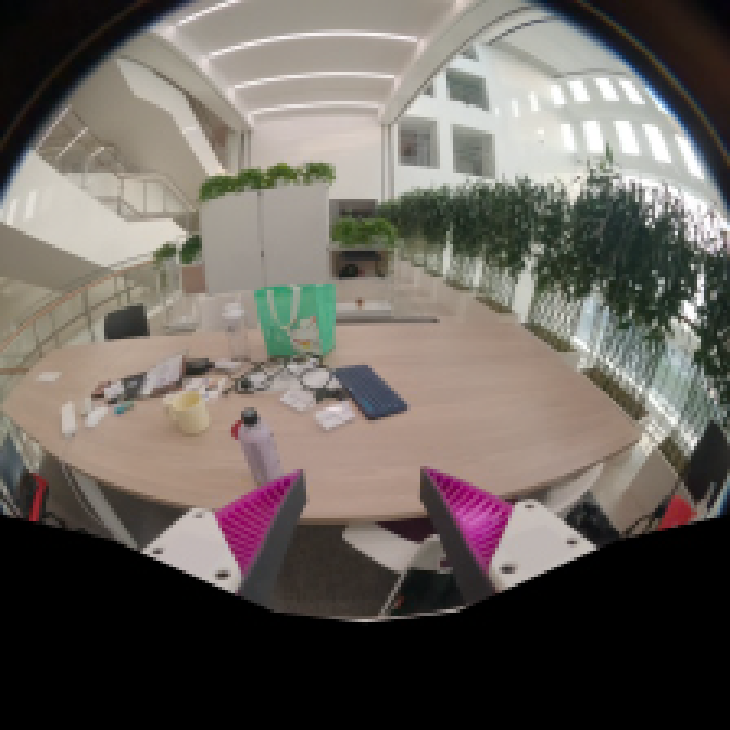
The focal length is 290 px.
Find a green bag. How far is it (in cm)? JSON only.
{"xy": [294, 321], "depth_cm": 97.5}
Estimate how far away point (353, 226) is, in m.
3.080
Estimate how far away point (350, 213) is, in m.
5.647
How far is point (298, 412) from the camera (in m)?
0.756
